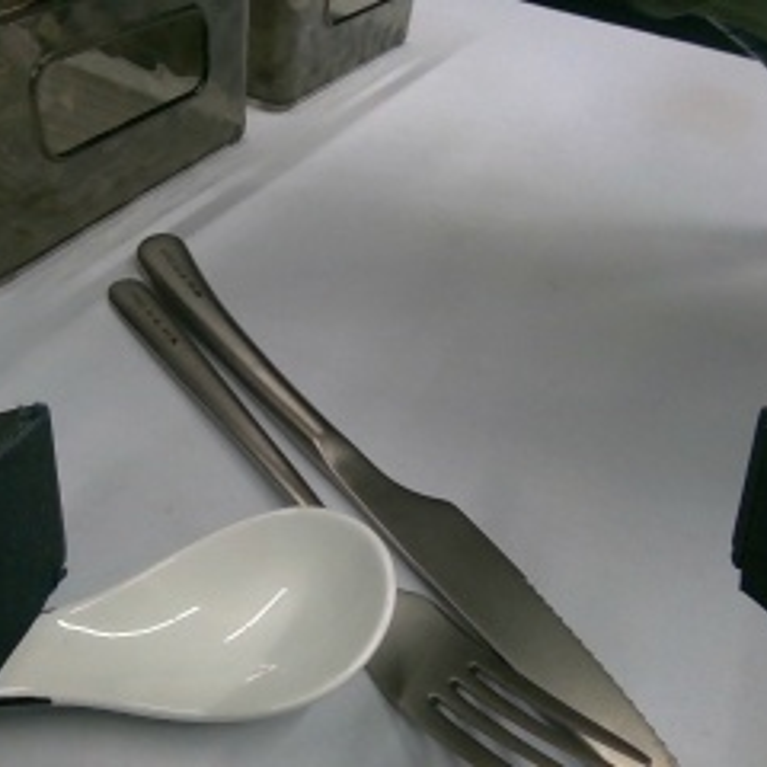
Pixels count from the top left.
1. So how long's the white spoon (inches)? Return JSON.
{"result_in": 2.6}
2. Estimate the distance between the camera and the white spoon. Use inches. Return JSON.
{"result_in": 5.5}
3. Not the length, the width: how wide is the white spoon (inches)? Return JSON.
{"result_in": 1.4}
